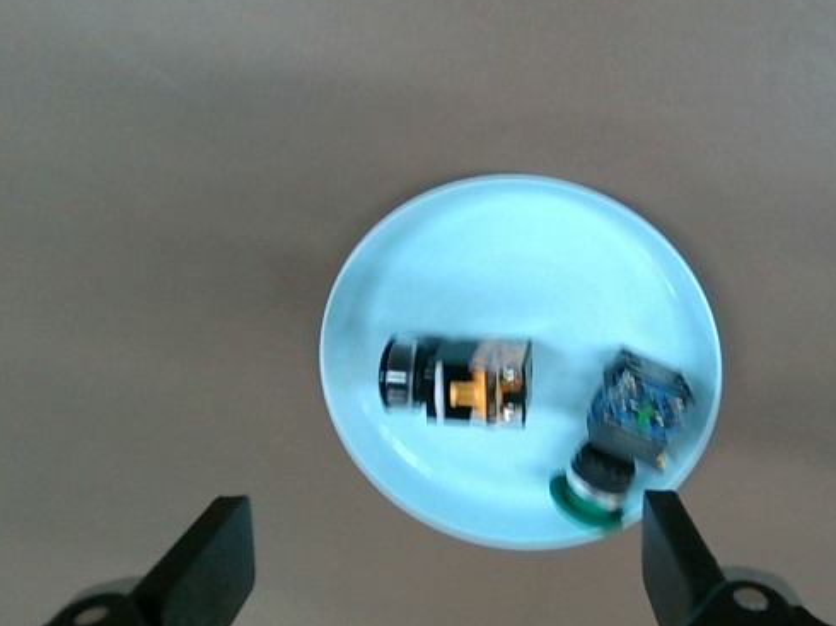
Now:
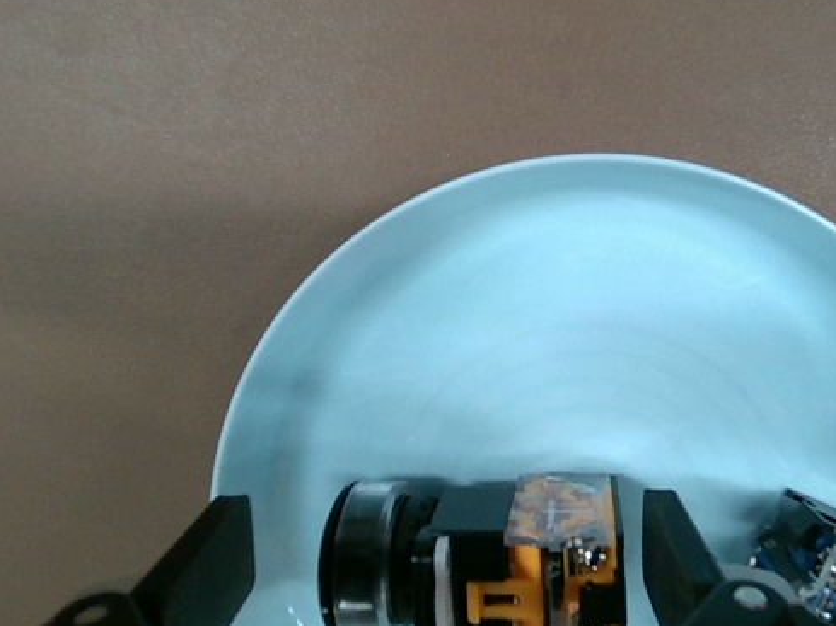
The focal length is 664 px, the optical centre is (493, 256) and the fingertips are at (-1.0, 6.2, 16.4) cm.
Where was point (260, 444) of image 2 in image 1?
[345, 316]
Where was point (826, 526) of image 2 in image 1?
[629, 365]
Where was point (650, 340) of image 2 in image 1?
[552, 268]
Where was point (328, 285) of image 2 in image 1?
[379, 236]
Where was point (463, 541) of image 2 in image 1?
[449, 367]
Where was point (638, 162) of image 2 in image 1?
[548, 180]
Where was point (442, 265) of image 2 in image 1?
[441, 224]
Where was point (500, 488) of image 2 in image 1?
[470, 342]
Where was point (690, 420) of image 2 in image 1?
[571, 311]
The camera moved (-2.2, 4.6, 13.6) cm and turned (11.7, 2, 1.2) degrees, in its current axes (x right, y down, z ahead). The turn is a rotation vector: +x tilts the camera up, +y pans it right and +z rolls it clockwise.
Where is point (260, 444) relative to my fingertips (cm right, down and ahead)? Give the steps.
Match in image 1: (345, 316)
Lens distortion: small
Without the rotation = (345, 316) rotated by (-11.7, -2, -1.2) degrees = (317, 462)
Parallax in x = 317 - 260 = 57 px
Pixels from centre = 317 - 493 = -176 px
Depth = (focal length × move right - pixels from centre × move ahead) / parallax = (664 × (-2.2) - (-176) × 13.6) / 57 = (-1460.8 - (-2393.6)) / 57 = 932.8 / 57 = 16.4 cm
Right of the camera = (x - centre x) × depth / focal length = (260 - 493) × 16.4 / 664 = -5.8 cm
Down from the camera = (y - centre y) × depth / focal length = (444 - 256) × 16.4 / 664 = 4.6 cm
Offset = (right, down, depth) - fingertips = (-5.8, 4.6, 16.4) - (-1.0, 6.2, 16.4) = (-4.8, -1.6, 0.0) cm
Between the fingers? maybe
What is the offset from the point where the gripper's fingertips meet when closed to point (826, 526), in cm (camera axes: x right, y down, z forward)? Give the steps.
Match in image 1: (629, 365)
Lens distortion: small
Without the rotation = (629, 365) rotated by (-11.7, -2, -1.2) degrees = (616, 507)
Parallax in x = 616 - 826 = -210 px
Pixels from centre = 616 - 493 = 123 px
Depth = (focal length × move right - pixels from centre × move ahead) / parallax = (664 × (-2.2) - 123 × 13.6) / (-210) = (-1460.8 - 1672.8) / (-210) = -3133.6 / (-210) = 14.9 cm
Right of the camera = (x - centre x) × depth / focal length = (826 - 493) × 14.9 / 664 = 7.5 cm
Down from the camera = (y - centre y) × depth / focal length = (526 - 256) × 14.9 / 664 = 6.1 cm
Offset = (right, down, depth) - fingertips = (7.5, 6.1, 14.9) - (-1.0, 6.2, 16.4) = (8.5, -0.1, -1.5) cm
Between the fingers? no
